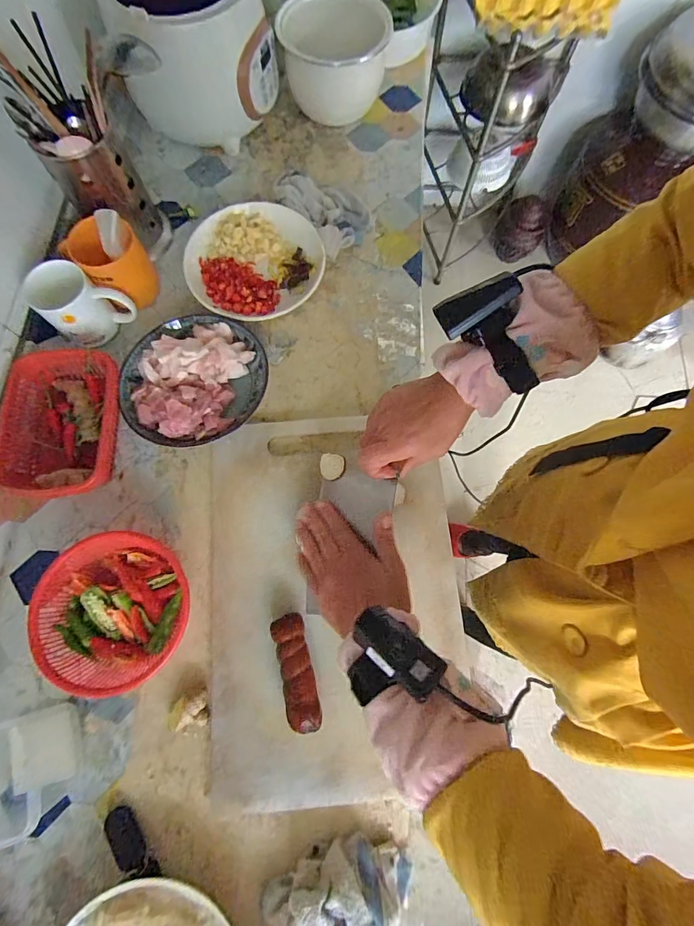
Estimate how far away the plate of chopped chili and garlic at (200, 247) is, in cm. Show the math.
Opposite edges: (182, 261), (326, 261)
True span ≈ 21.8 cm
Apparent span = 326 − 182 = 144 px
Focal length ≈ 400 px
Depth = focal length × true span ÷ apparent span = 400 × 21.8 ÷ 144 = 60.6 cm
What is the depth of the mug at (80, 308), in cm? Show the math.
Opposite edges: (27, 274), (119, 331)
True span ≈ 14.5 cm
Apparent span = √((119 − 27)² + (331 − 274)²) = 108 px
Depth = focal length × true span ÷ apparent span = 400 × 14.5 ÷ 108 = 53.7 cm
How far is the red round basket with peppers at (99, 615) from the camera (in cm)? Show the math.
Opposite edges: (106, 532), (106, 698)
True span ≈ 19.4 cm
Apparent span = 698 − 532 = 166 px
Depth = focal length × true span ÷ apparent span = 400 × 19.4 ÷ 166 = 46.7 cm
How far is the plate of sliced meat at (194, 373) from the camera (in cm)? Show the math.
Opposite edges: (119, 380), (268, 380)
True span ≈ 20.2 cm
Apparent span = 268 − 119 = 149 px
Depth = focal length × true span ÷ apparent span = 400 × 20.2 ÷ 149 = 54.2 cm
